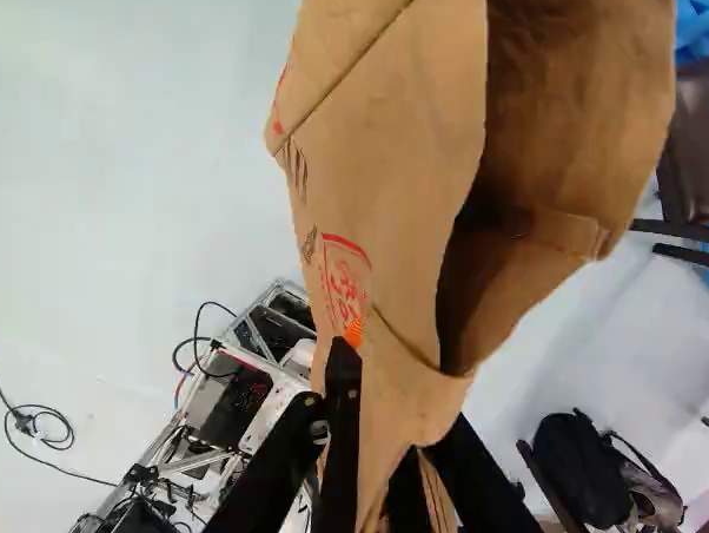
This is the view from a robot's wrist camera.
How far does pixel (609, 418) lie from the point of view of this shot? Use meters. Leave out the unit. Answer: 1.293
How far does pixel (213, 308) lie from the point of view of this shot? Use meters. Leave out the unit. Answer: 1.207
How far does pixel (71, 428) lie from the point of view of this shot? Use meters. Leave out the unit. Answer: 1.397
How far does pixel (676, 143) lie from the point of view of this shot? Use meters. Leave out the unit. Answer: 0.633
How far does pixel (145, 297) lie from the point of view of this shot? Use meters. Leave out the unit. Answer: 1.213
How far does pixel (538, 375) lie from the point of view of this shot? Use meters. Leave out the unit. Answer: 1.246
